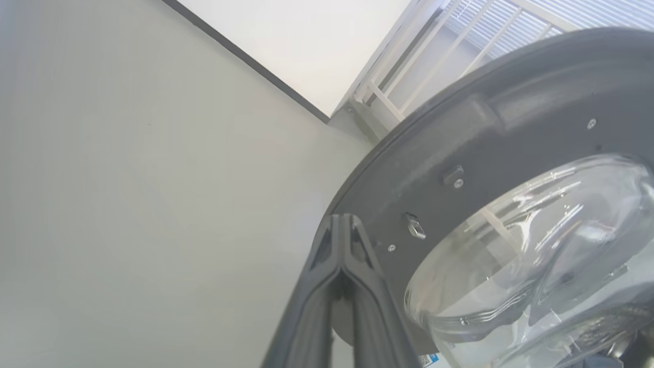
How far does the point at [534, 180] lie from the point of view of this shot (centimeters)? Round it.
20
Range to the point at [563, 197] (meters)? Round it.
0.20
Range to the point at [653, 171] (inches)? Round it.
9
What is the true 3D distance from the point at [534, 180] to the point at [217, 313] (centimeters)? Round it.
55
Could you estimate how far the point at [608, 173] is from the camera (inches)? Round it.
8
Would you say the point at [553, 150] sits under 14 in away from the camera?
yep
